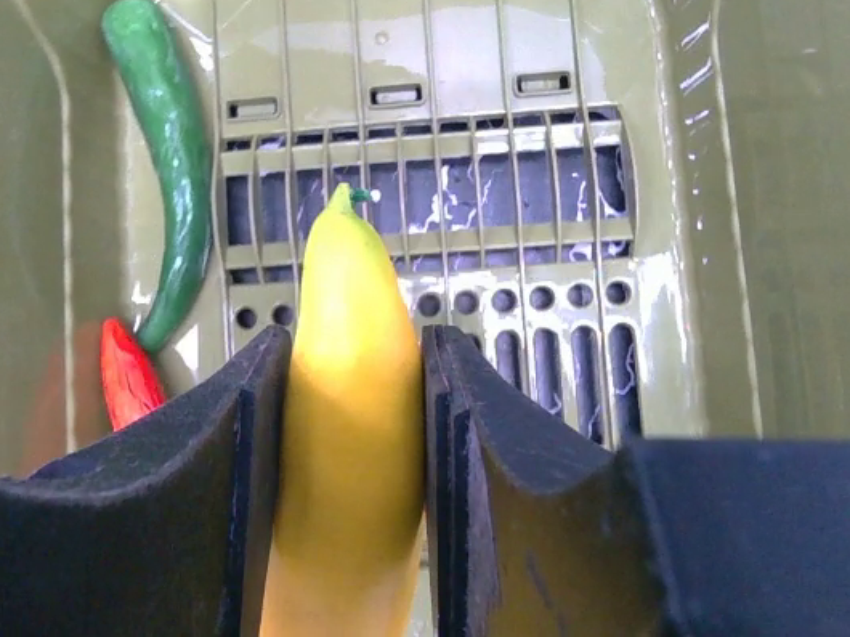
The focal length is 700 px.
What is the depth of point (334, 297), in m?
0.127
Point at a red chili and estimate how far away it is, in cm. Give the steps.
Pixel: (132, 389)
Endpoints: (101, 379), (148, 359)
Size in pixels = √((148 − 101)² + (379 − 359)²) = 51 px
Actual size ≈ 1.9 cm
Depth = focal length × actual size ÷ size in pixels = 700 × 1.9 ÷ 51 = 26.1 cm
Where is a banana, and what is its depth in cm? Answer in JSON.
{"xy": [350, 499], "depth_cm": 12.2}
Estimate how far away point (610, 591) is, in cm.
3.3
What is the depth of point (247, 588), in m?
0.089
